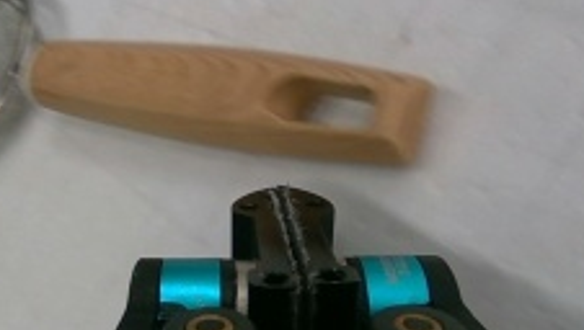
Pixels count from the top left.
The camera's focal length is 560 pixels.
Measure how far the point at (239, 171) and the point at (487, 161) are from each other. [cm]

5.5 centimetres

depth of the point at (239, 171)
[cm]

13.2 centimetres

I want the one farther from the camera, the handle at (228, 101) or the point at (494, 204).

The handle at (228, 101)

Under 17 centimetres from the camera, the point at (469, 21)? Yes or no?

Yes

